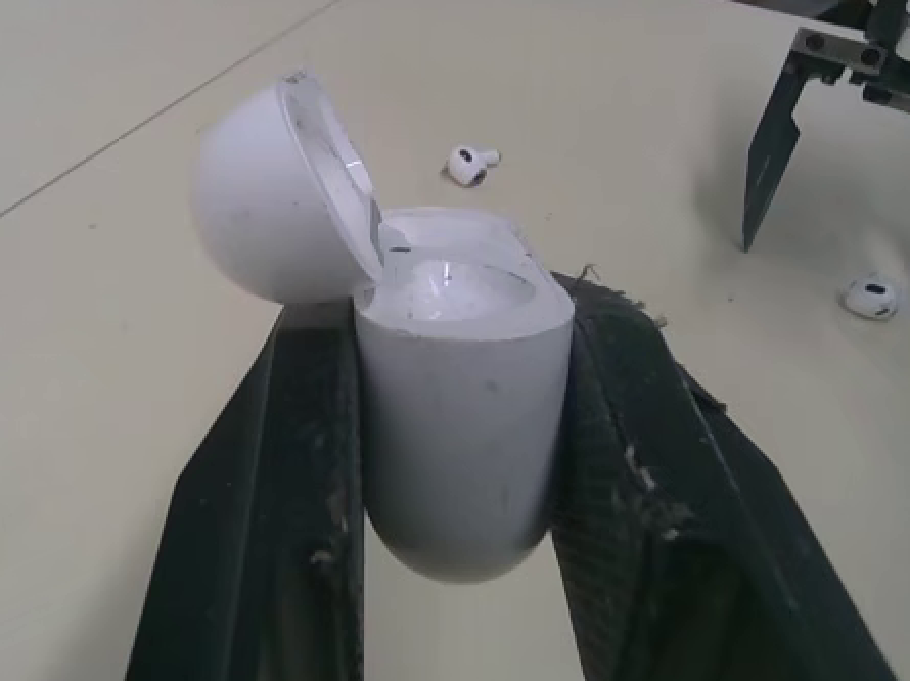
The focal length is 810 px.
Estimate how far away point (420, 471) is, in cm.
7.2
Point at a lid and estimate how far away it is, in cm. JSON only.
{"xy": [266, 187], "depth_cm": 7.3}
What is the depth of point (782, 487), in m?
0.063
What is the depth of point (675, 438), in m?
0.063
